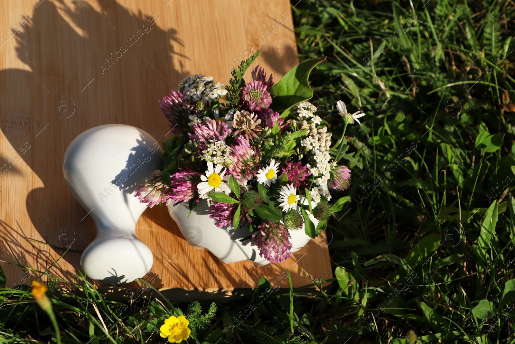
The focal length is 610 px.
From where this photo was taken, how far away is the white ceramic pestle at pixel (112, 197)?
around 19.9 inches

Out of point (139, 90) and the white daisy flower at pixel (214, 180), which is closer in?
the white daisy flower at pixel (214, 180)

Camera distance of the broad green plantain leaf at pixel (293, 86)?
around 19.6 inches

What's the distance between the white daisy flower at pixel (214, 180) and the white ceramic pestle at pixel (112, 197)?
around 4.3 inches

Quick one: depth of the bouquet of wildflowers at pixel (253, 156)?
around 17.6 inches

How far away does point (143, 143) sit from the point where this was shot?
around 19.8 inches

